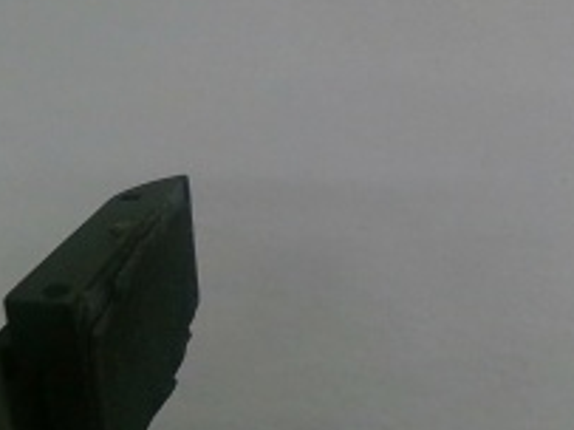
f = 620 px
Depth of the spot at 374,159 from the viewer, in m?
=> 0.198 m.
Could you estimate how far the spot at 298,154 is from the camera, in m?
=> 0.197 m.
Depth reading at the spot at 80,157, in m?
=> 0.194 m.
What's the depth to the spot at 476,125, in m?
=> 0.210 m.
Depth estimate for the spot at 516,338, please. Report lengths in m.
=> 0.165 m.
distance camera the spot at 414,207
Report lengths in m.
=> 0.189 m.
Please give distance of the spot at 360,219 from the spot at 516,338. Report lengths in m.
=> 0.057 m.
